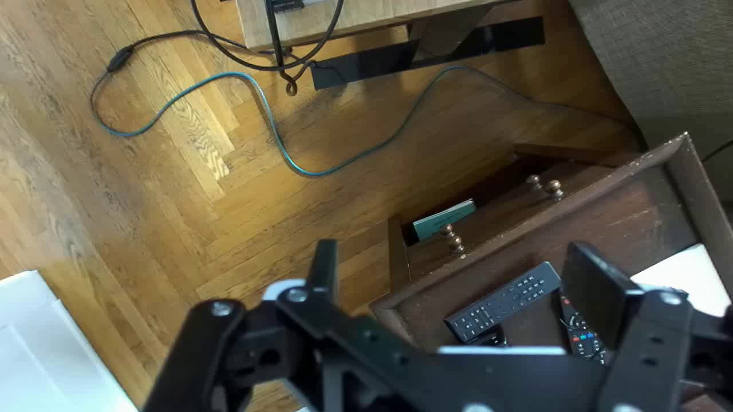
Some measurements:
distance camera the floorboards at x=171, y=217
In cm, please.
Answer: 138.1 cm
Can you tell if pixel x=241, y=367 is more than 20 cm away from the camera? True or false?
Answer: False
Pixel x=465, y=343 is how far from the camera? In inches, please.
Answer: 25.7 in
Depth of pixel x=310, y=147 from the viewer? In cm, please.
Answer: 132.8 cm
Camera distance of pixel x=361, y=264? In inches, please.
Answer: 55.5 in
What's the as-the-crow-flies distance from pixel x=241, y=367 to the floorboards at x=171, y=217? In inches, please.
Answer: 55.7 in
